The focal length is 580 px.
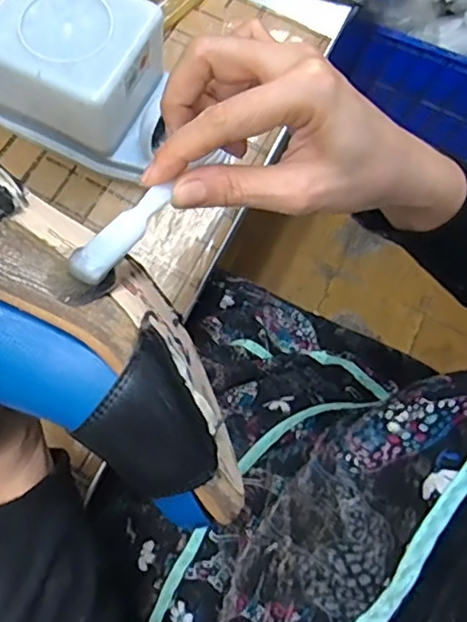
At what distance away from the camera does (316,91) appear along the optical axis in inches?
8.79

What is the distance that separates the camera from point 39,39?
367mm

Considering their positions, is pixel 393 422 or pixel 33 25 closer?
pixel 393 422

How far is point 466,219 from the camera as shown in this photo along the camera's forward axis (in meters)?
0.335

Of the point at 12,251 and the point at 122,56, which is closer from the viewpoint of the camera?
the point at 12,251

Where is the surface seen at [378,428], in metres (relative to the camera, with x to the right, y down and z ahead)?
(0.066, 0.052, 0.292)

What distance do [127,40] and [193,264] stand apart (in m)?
0.172

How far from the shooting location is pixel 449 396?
0.908ft

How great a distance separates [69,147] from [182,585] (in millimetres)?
317

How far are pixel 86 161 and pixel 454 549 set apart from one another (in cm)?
35.4

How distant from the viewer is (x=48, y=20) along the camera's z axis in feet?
1.220

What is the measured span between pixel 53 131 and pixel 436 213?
0.953 feet

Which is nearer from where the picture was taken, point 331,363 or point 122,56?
point 122,56

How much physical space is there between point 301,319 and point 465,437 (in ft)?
0.896

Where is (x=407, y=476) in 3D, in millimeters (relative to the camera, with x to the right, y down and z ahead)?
(70, 67, 266)

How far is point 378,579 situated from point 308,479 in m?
0.058

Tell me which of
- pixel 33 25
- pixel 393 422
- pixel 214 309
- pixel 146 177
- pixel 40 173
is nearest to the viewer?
pixel 146 177

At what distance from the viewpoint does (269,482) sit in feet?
1.229

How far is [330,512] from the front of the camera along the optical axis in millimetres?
274

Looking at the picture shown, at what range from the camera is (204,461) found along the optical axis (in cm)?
22.6

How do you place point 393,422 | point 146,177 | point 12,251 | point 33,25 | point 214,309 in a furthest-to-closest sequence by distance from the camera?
point 214,309, point 33,25, point 393,422, point 146,177, point 12,251

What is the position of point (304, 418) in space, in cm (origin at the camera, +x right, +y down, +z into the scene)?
(4.7, 7.2, 42.8)

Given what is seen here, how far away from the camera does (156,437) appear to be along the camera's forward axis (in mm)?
221
